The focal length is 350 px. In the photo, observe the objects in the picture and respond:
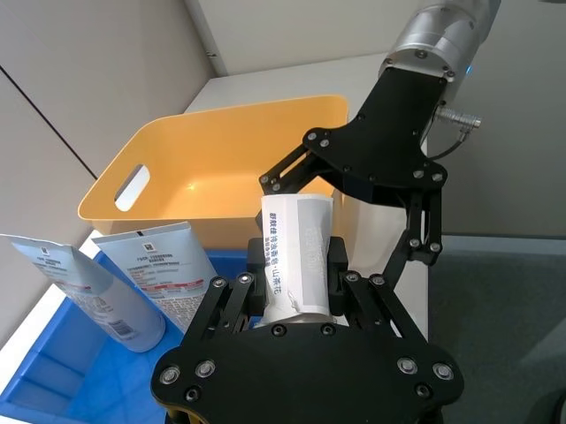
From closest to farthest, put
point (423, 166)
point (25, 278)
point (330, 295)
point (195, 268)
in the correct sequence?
point (330, 295)
point (423, 166)
point (195, 268)
point (25, 278)

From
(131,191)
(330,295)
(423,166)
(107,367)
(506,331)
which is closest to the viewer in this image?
(330,295)

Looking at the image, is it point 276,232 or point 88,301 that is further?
point 88,301

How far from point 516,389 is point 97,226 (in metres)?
1.00

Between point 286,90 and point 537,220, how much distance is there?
0.83 m

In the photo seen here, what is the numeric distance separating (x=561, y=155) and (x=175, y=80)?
0.93 metres

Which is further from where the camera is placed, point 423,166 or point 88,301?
point 88,301

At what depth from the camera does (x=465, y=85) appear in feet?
2.51

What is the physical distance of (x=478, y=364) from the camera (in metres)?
0.90

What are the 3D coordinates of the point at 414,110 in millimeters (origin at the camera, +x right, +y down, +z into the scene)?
(81, -63, 214)

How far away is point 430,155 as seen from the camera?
2.995ft

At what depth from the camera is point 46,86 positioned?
50.0 centimetres

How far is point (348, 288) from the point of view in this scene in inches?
5.79

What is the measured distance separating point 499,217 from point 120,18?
108.5 cm

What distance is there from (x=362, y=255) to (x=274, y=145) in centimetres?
20.1

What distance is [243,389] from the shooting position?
98 mm

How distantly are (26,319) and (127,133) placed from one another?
0.35 meters

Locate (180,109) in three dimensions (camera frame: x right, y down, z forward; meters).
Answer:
(-0.233, -0.235, 0.794)

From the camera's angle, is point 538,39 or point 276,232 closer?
point 276,232

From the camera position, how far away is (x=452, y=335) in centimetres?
96.9

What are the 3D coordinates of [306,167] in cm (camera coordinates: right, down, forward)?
(1.5, -2.7, 21.2)

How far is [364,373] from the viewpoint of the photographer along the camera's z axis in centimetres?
10.2

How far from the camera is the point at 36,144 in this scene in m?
0.49
